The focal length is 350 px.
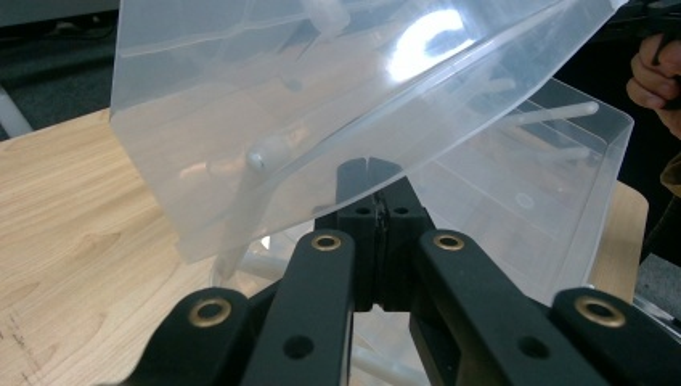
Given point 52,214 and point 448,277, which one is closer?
point 448,277

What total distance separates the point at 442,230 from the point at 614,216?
506 mm

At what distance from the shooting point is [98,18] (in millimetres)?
1752

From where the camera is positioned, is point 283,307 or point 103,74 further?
point 103,74

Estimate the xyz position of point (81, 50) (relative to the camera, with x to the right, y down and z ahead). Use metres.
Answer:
(-1.212, -0.665, 1.614)

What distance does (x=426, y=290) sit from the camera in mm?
79

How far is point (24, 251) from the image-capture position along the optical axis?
29.0 centimetres

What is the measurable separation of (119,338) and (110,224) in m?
0.11

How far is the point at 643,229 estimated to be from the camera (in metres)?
0.45

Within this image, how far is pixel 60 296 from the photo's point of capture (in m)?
0.27

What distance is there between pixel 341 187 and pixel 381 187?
1.2 centimetres

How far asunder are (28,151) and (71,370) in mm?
247

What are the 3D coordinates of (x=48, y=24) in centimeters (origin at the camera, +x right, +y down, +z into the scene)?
(-137.3, -79.2, 163.1)

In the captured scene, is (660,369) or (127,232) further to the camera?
(127,232)

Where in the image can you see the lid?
[322,97]

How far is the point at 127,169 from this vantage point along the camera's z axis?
1.208 feet

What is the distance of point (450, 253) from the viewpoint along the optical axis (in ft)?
0.24

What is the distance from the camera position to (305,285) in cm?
6.4
